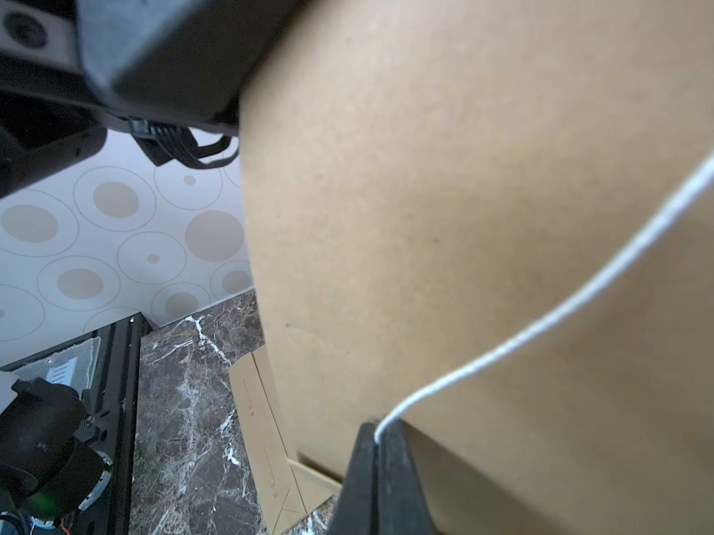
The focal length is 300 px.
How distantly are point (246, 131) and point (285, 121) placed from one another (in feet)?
0.04

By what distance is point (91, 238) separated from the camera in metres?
0.54

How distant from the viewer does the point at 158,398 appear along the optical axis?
0.47 meters

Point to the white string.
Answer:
(602,277)

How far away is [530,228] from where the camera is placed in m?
0.05

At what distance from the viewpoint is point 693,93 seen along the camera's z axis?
1.37 inches

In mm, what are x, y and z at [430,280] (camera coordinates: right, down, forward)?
(16, 3, 63)

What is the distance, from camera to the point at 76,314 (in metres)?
0.58

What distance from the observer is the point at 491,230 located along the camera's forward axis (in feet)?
0.17

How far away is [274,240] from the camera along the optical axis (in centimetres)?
7.3

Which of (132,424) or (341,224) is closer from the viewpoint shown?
(341,224)

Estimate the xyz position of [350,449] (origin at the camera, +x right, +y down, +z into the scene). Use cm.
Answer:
(-0.2, 5.7, 10.2)

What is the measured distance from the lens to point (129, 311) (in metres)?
0.62

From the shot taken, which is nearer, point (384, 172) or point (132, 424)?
point (384, 172)

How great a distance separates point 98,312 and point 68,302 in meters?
0.04

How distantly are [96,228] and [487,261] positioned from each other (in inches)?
26.26

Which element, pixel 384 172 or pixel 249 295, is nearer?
pixel 384 172

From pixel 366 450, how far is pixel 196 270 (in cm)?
65.0
